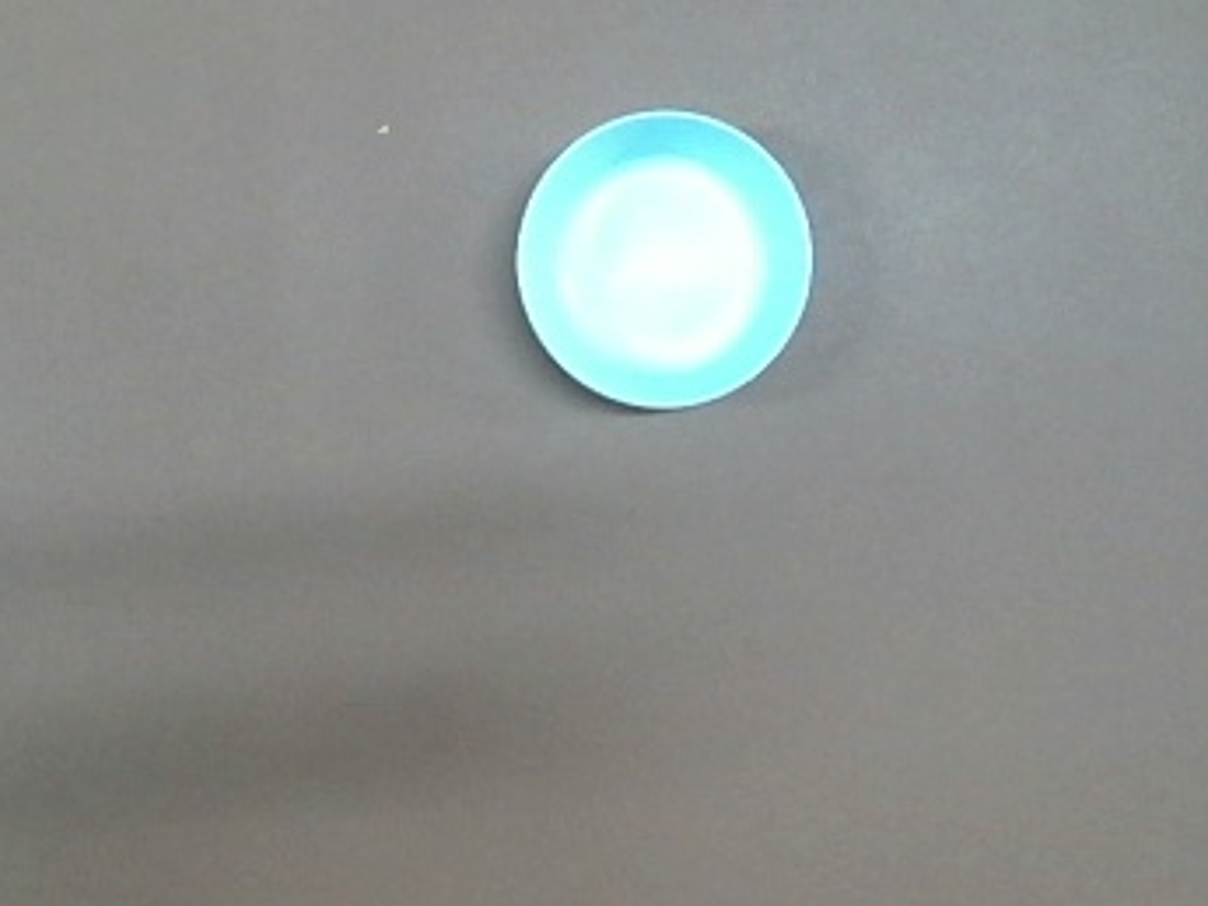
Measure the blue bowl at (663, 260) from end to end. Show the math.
Real size ≈ 12.5 cm
Opposite edges: (665, 113), (665, 411)
Size in pixels = 411 − 113 = 298 px
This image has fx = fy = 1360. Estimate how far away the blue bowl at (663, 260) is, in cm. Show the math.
Distance from the camera = focal length × real size ÷ size in pixels = 1360 × 12.5 ÷ 298 = 57.0 cm
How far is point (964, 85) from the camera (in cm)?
58.3
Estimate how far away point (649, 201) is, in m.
0.587
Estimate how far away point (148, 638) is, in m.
0.619
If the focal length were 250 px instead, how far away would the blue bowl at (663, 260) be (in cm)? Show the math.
Distance from the camera = focal length × real size ÷ size in pixels = 250 × 12.5 ÷ 298 = 10.5 cm
